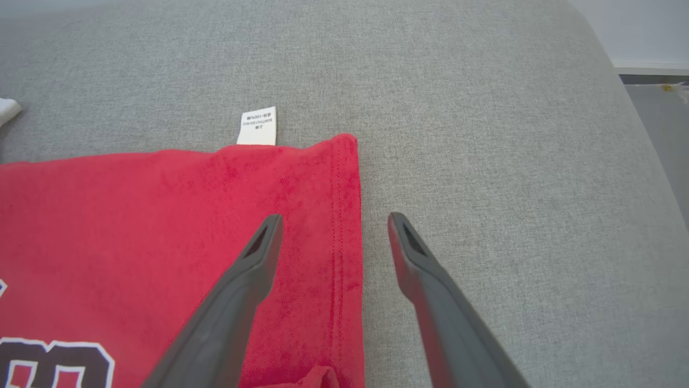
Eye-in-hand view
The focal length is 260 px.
Is the white label's width under 0.05 m?
yes
Guess how far the white label is from the lens. No need to be exact.
0.19 m from the camera.
